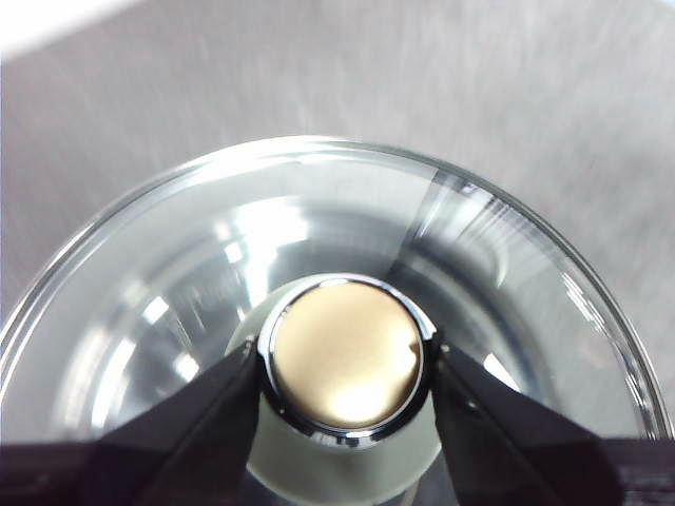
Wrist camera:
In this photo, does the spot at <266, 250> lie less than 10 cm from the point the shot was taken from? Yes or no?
no
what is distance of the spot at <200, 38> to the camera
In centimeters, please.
Measured from the camera, the spot at <200, 38> is 56.5 cm away.
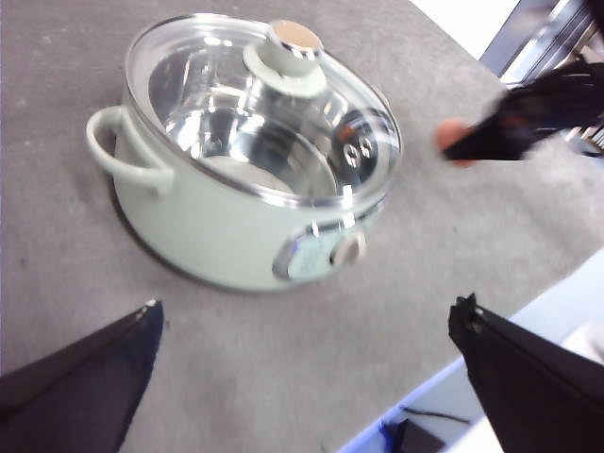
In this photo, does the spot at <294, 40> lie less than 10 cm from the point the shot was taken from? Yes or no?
no
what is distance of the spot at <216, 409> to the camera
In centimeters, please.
Measured from the camera, the spot at <216, 409> is 33.2 cm away.
